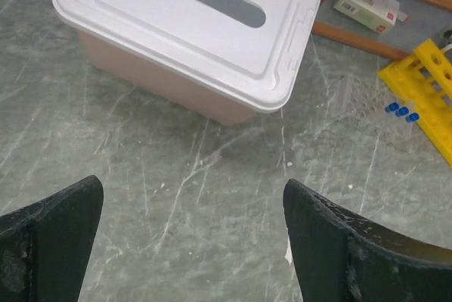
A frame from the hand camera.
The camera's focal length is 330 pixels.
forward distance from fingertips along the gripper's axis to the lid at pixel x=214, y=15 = 0.275 m
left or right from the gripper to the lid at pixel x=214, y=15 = Right
